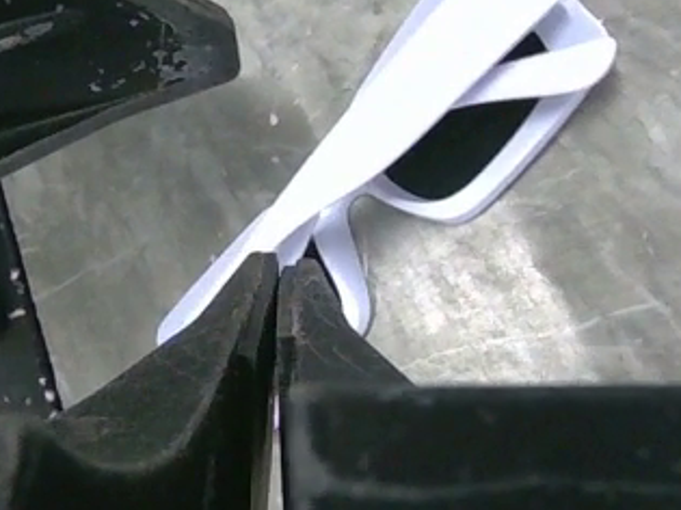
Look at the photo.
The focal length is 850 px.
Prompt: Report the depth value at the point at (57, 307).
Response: Roughly 284 mm.

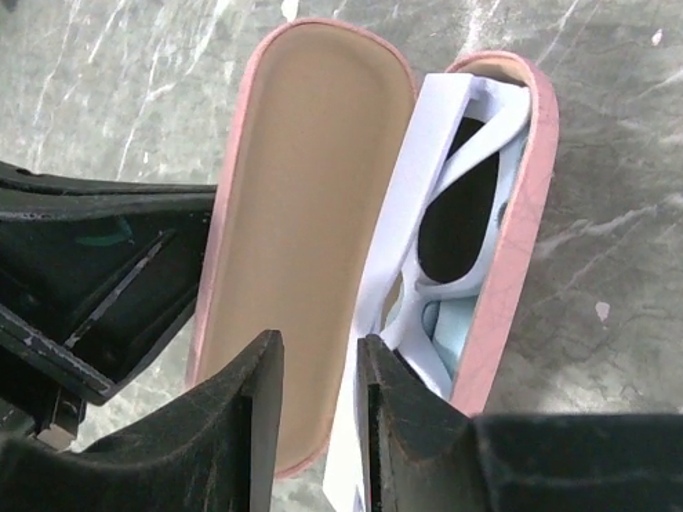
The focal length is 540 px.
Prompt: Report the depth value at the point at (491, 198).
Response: Roughly 145 mm.

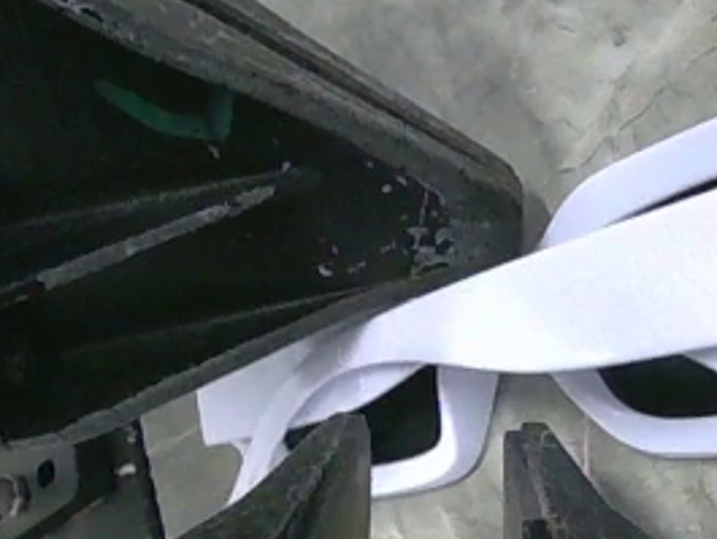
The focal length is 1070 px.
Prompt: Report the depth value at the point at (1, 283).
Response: Roughly 133 mm.

